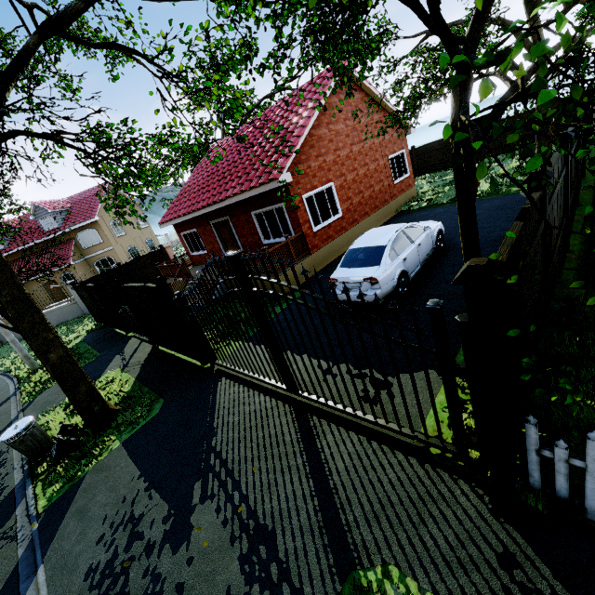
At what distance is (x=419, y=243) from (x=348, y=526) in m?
6.78

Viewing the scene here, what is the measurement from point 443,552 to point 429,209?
46.2ft

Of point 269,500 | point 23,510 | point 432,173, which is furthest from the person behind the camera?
point 432,173

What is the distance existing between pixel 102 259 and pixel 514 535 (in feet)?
116

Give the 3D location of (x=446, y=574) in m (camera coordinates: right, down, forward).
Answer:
(1.40, 2.59, 2.79)

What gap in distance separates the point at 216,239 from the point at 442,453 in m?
13.8

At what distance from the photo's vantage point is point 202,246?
54.3 feet

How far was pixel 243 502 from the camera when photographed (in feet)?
13.6

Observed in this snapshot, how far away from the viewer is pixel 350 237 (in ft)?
42.9

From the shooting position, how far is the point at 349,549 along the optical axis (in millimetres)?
3227

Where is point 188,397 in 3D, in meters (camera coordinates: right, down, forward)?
(-2.57, 2.35, 7.00)

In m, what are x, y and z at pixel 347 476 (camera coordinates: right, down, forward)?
(0.66, 2.39, 3.96)

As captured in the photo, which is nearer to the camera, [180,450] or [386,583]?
[386,583]

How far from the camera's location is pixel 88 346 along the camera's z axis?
13.7 m

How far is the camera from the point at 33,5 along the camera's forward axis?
9625 millimetres

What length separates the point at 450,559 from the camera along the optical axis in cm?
288

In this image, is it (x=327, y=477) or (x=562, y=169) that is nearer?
(x=327, y=477)

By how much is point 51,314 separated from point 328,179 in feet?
71.7

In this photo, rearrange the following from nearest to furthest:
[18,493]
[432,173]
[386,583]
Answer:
[386,583] < [18,493] < [432,173]

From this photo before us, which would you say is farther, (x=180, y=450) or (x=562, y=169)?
(x=562, y=169)

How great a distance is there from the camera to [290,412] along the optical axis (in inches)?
213

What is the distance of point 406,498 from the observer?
11.4 feet

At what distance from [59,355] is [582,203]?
14.8 meters
